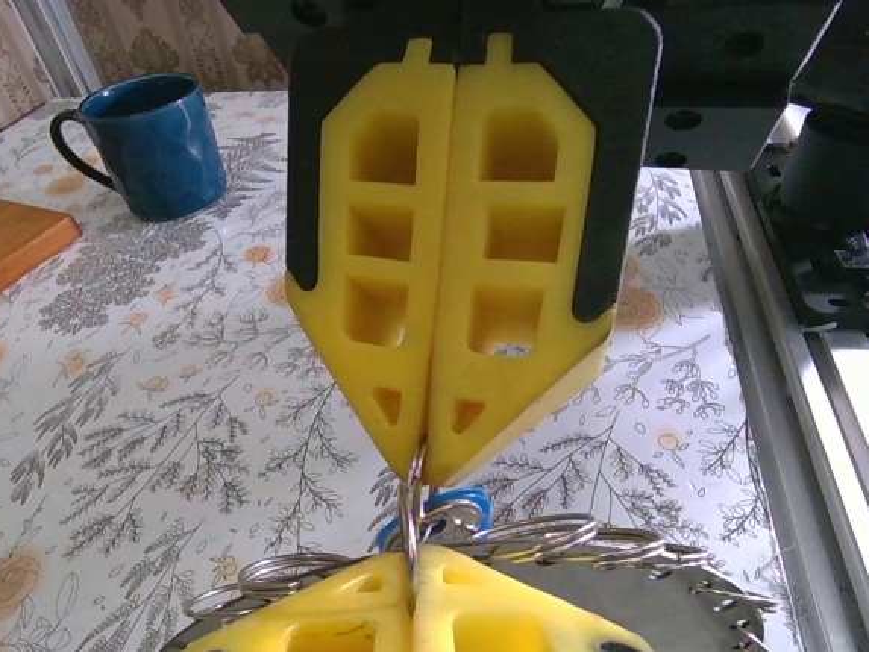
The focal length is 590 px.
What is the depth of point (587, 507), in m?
0.250
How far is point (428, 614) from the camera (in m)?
0.070
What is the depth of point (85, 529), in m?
0.268
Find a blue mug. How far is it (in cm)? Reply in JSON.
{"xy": [146, 122], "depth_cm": 40.7}
